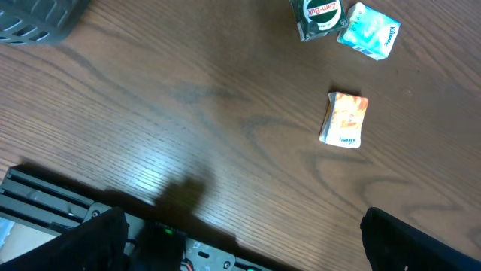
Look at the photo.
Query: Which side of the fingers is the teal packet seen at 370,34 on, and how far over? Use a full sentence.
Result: Compared with the fingertips, the teal packet seen at 370,34 sits off to the side by 17.8 centimetres to the right.
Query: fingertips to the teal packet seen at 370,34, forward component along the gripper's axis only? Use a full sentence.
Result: The fingertips would draw even with the teal packet seen at 370,34 after a forward move of 29.6 centimetres.
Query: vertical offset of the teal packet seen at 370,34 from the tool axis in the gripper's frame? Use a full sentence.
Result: The up/down move of the end effector in its own frame that lines it up with the teal packet seen at 370,34 is 5.1 centimetres up.
